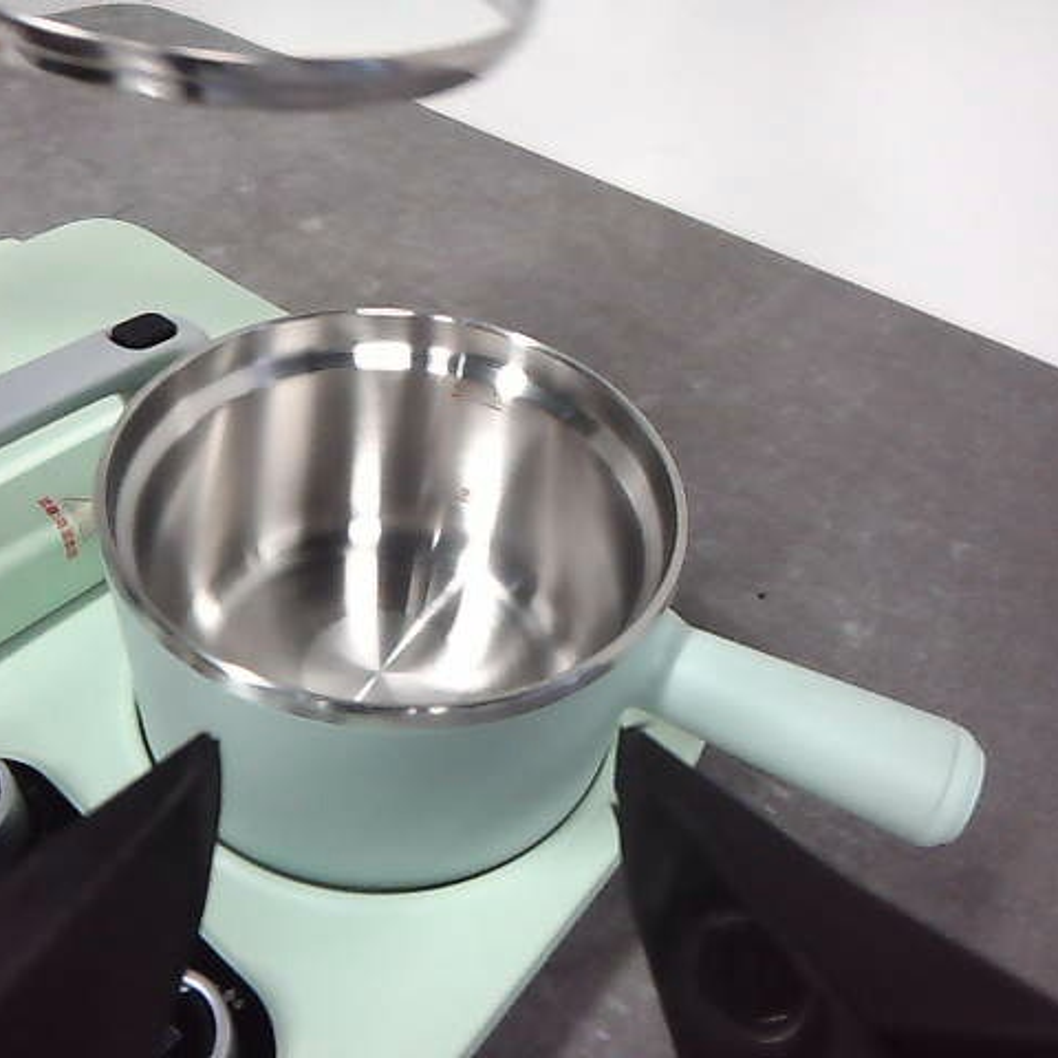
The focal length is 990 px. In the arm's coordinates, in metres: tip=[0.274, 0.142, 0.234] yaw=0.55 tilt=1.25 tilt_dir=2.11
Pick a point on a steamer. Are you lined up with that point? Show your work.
Steamer: at (389, 585)
Spot straight below the gripper: below the picture
Gap right in the picture ≈ -0.004 m
Gap up in the picture ≈ 0.176 m
Picture right, in the arm's axes = (cos(yaw), sin(yaw)) = (cos(0.55), sin(0.55)) = (0.853, 0.523)
Picture up, in the arm's axes = (-sin(yaw), cos(yaw)) = (-0.523, 0.853)
Move = gap right × picture right + gap up × picture up = -0.004 × (0.853, 0.523) + 0.176 × (-0.523, 0.853) = (-0.095, 0.148) m
Goal = tip + move = (0.274, 0.142) + (-0.095, 0.148) = (0.179, 0.290) m
Length of the move = √((-0.095)² + 0.148²) = 0.176 m
Lined up (within 0.02 m)? 0.176 ≥ 0.02, so no
